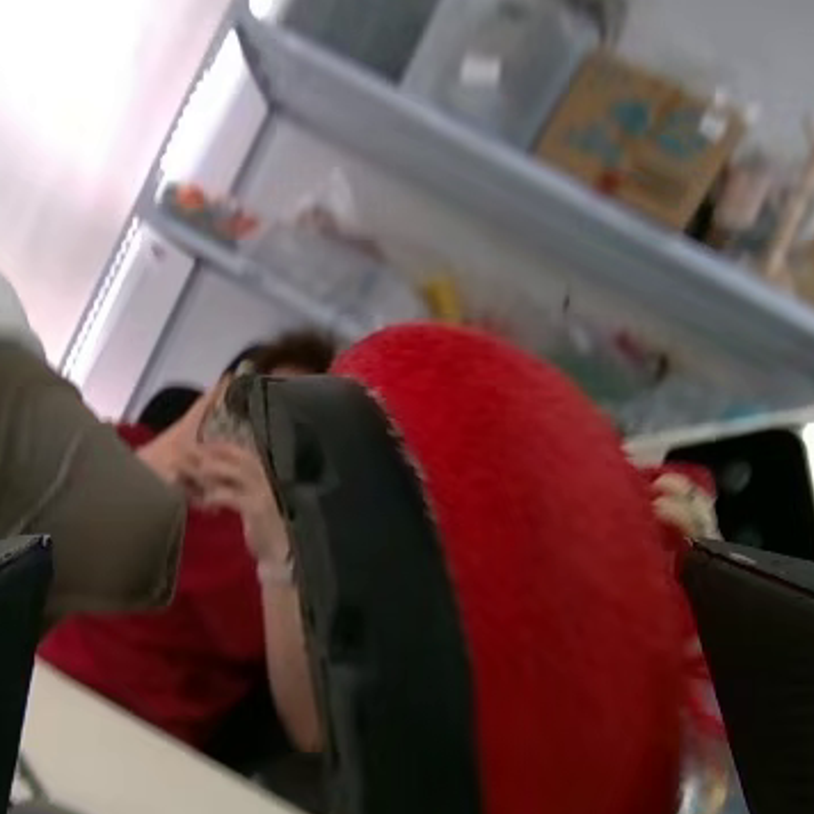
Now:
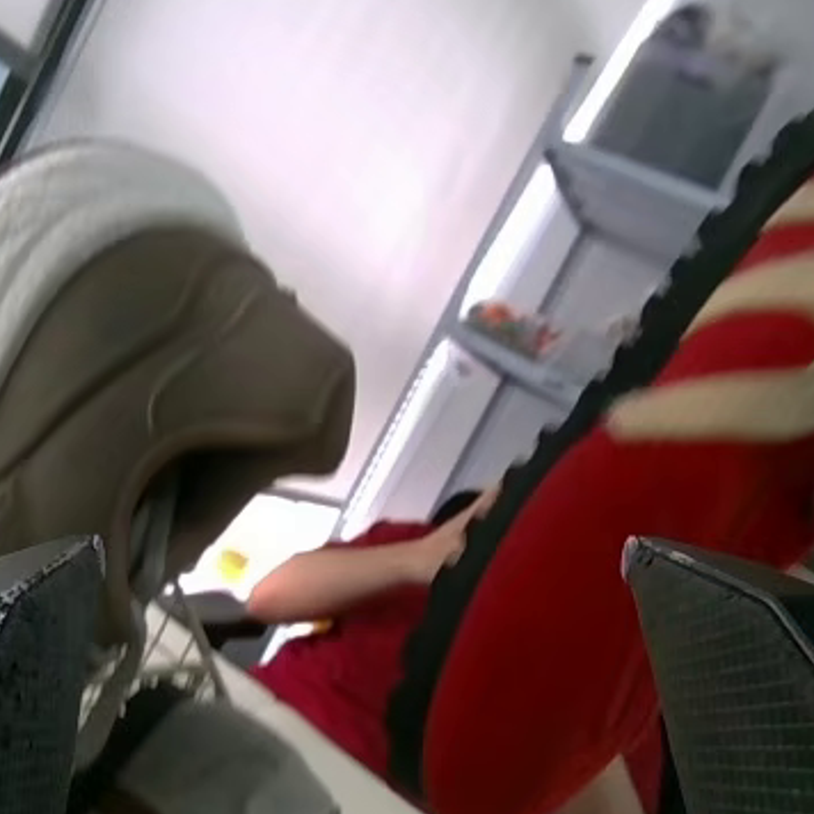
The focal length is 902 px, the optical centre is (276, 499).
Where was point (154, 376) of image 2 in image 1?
out of view
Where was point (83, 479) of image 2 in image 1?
out of view
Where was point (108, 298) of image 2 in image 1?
out of view
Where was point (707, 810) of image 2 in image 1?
on the gripper
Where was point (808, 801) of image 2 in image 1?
on the gripper
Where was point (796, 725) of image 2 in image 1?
on the gripper
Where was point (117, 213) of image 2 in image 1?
out of view
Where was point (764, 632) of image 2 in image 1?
on the gripper
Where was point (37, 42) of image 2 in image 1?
out of view
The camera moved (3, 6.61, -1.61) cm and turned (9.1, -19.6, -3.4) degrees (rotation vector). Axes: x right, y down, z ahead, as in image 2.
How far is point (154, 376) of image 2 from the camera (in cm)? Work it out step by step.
Same point in image 1: out of view, so can't triangulate
Depth ≈ 20.6 cm
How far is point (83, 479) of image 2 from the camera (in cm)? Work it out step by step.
Same point in image 1: out of view, so can't triangulate
Depth ≈ 20.6 cm
